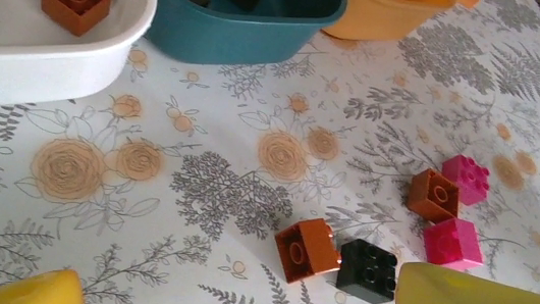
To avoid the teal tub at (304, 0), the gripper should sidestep left.
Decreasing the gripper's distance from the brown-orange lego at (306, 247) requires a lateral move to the right.
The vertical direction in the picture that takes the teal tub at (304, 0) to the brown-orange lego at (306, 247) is down.
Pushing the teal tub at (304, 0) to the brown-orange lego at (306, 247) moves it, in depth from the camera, closer
